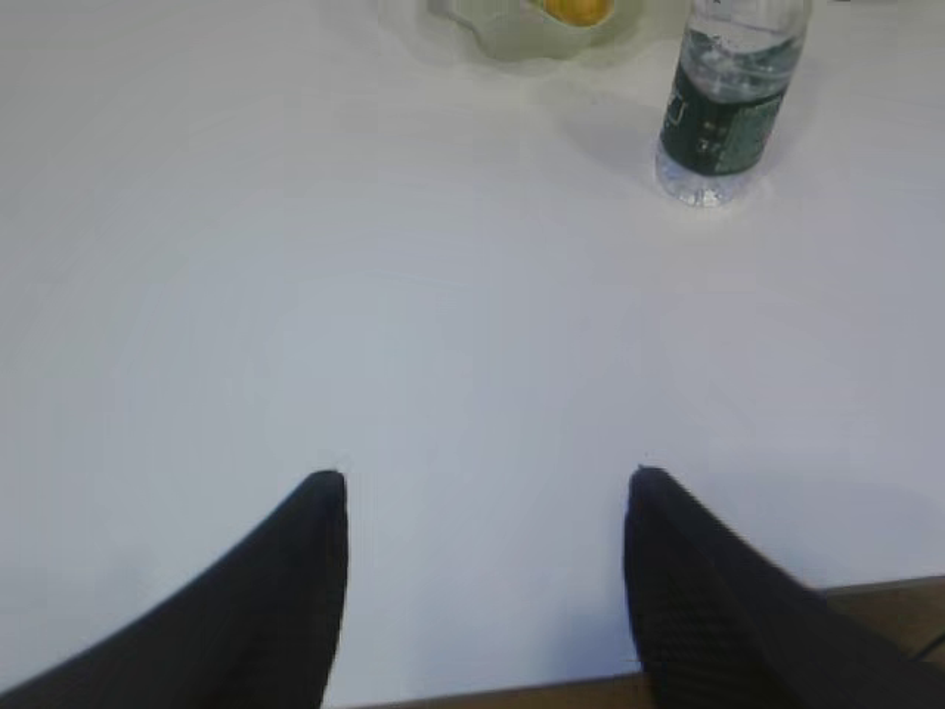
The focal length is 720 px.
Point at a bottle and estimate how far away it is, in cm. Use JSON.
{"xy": [740, 55], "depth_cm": 34.8}
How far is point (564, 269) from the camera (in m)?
0.41
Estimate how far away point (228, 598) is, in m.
0.08
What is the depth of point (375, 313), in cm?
39.6
